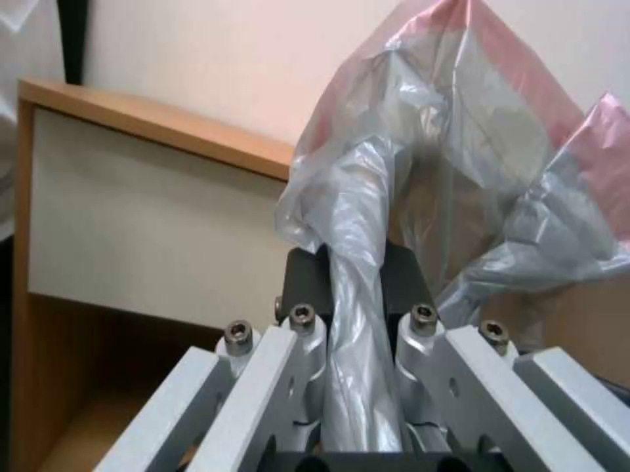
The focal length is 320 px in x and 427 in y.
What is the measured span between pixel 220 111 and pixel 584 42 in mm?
807

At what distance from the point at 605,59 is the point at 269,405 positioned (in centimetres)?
99.5

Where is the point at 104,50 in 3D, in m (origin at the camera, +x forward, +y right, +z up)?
(0.579, -0.386, 0.252)

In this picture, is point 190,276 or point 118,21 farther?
point 118,21

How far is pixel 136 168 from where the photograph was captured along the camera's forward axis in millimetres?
314

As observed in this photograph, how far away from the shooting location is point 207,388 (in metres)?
0.080

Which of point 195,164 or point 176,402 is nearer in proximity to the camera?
point 176,402

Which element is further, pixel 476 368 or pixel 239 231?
pixel 239 231

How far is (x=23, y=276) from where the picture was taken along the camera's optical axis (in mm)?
327

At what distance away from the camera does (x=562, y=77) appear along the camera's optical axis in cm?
72.2

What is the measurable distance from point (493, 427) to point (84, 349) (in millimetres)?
581

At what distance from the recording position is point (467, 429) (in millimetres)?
77

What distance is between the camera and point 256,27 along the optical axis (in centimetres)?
61.5

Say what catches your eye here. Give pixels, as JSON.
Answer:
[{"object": "bag", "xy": [358, 261]}]

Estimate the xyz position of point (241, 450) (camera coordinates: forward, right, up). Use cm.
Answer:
(6.0, -1.4, -3.0)

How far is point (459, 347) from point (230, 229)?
0.294 meters

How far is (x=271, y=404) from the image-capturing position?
71 mm

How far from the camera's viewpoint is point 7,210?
1.230 ft
